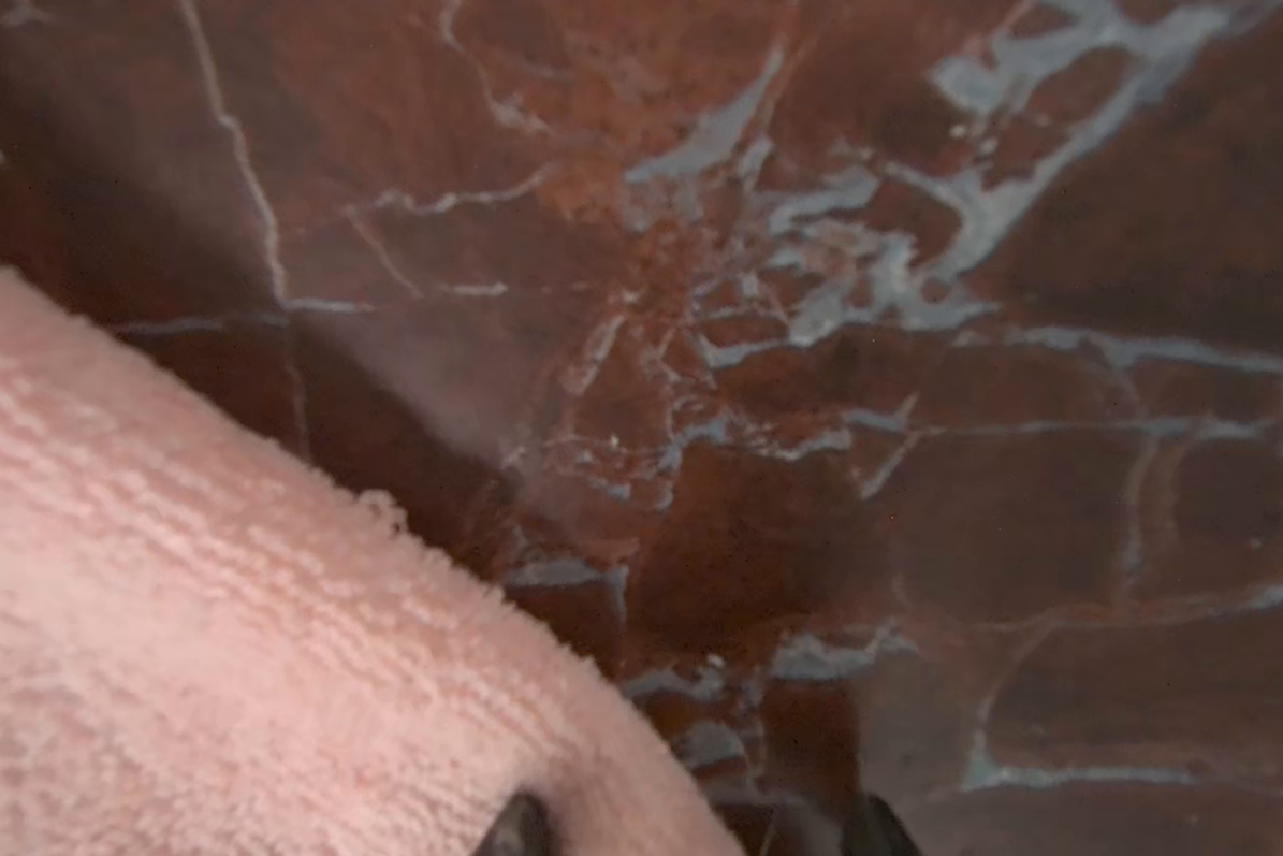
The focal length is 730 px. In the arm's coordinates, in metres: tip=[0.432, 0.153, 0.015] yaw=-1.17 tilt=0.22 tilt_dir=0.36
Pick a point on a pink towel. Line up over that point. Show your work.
Pink towel: at (73, 657)
Spot straight below the gripper: (678, 830)
Gap right in the picture ≈ -0.066 m
Gap up in the picture ≈ 0.028 m
Picture right, in the arm's axes = (cos(yaw), sin(yaw)) = (cos(-1.17), sin(-1.17)) = (0.390, -0.921)
Picture up, in the arm's axes = (-sin(yaw), cos(yaw)) = (0.921, 0.390)
Move = gap right × picture right + gap up × picture up = -0.066 × (0.390, -0.921) + 0.028 × (0.921, 0.390) = (0.000, 0.072) m
Target = tip + move = (0.432, 0.153) + (0.000, 0.072) = (0.432, 0.225) m
Length of the move = √(0.000² + 0.072²) = 0.072 m
Lined up before the move (within 0.02 m)? 0.072 ≥ 0.02, so no
